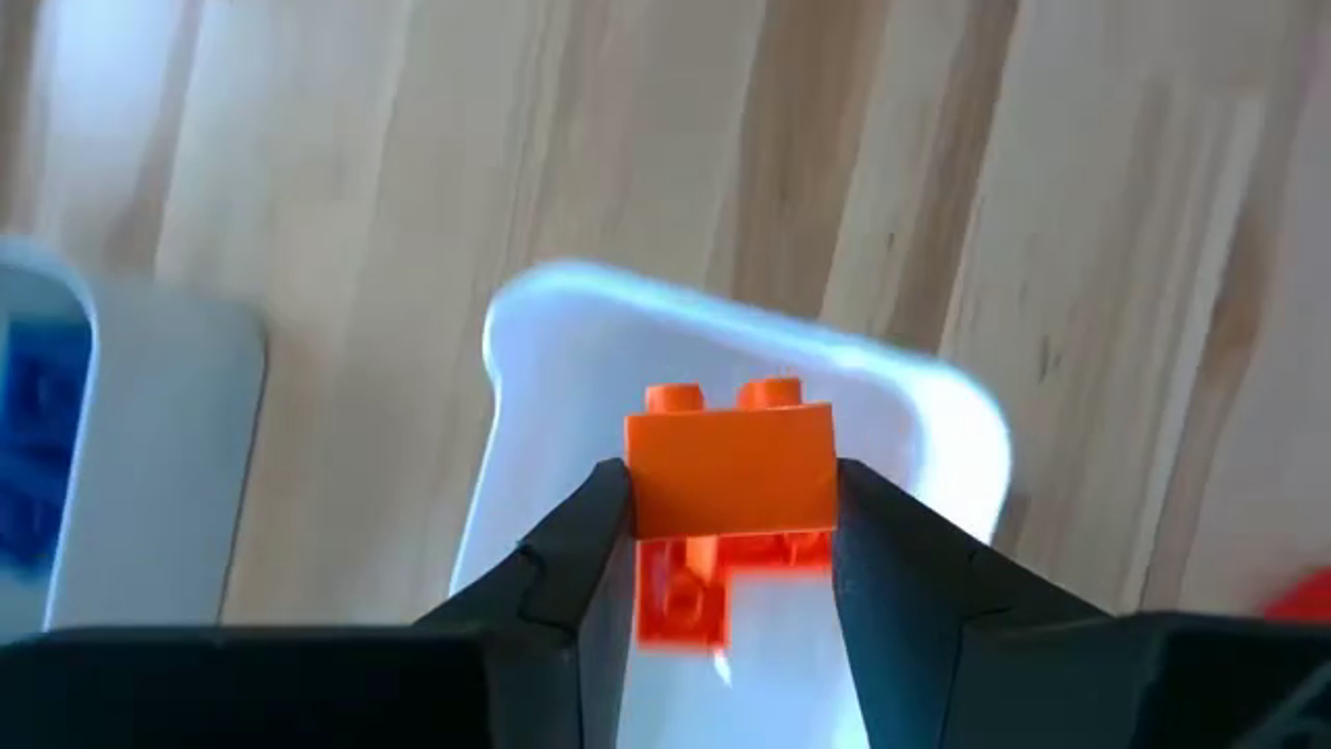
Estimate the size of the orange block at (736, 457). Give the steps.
Physical size ~ 3.0 cm
Opposite edges: (627, 463), (834, 452)
Size in the image = sqrt((834 - 627)**2 + (463 - 452)**2) = 207 px
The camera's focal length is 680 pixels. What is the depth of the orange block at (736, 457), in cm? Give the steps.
Depth = focal length * physical size / size in the image = 680 * 3.0 / 207 = 9.9 cm
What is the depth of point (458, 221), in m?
0.259
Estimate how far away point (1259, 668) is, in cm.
3.6
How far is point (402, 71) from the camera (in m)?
0.260
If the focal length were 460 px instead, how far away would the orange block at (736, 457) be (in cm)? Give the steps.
Depth = focal length * physical size / size in the image = 460 * 3.0 / 207 = 6.7 cm
